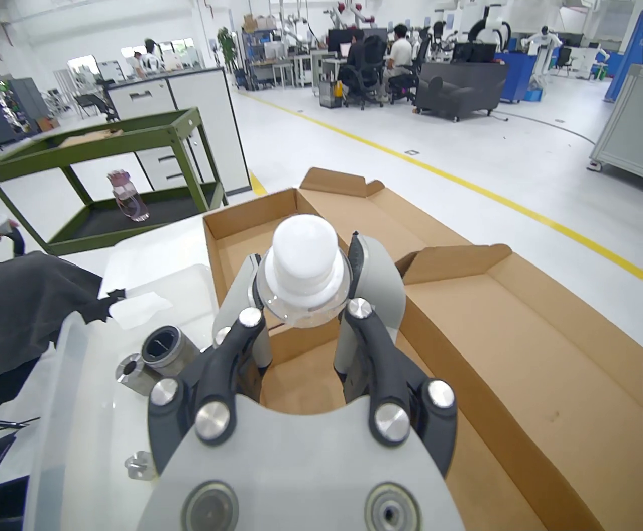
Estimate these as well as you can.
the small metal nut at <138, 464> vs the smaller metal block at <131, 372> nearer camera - The small metal nut
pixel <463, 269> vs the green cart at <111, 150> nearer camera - Pixel <463, 269>
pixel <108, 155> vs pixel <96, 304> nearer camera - Pixel <96, 304>
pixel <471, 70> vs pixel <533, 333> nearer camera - Pixel <533, 333>
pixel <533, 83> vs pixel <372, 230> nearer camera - Pixel <372, 230>
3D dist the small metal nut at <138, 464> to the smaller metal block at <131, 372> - 11.8 centimeters
